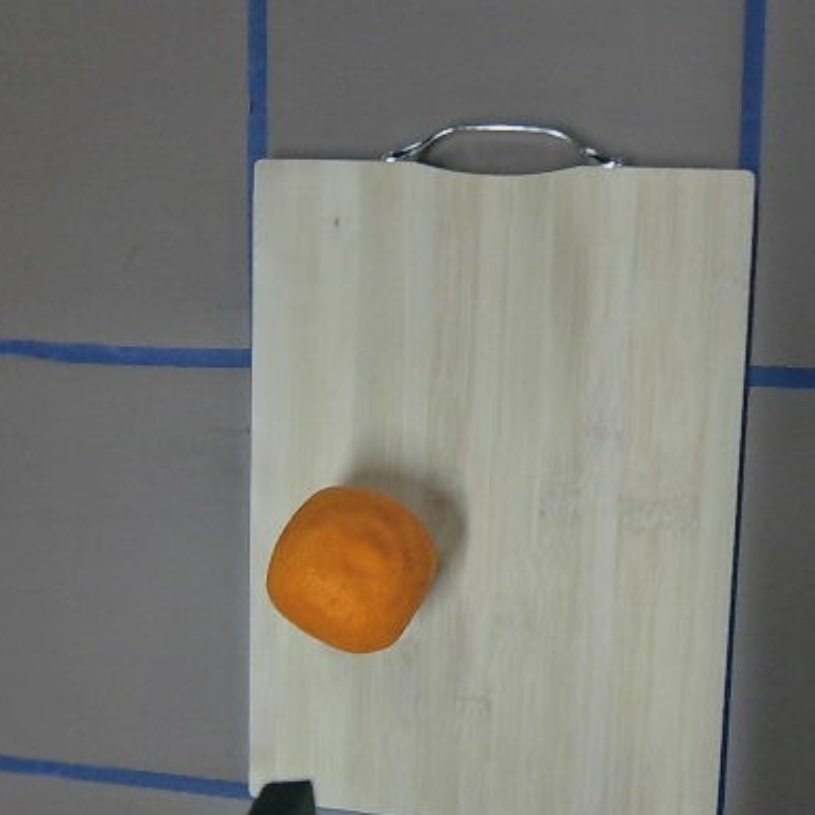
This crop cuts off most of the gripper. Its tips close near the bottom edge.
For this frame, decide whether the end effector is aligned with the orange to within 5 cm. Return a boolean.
false
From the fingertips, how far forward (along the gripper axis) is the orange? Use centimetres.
26.2
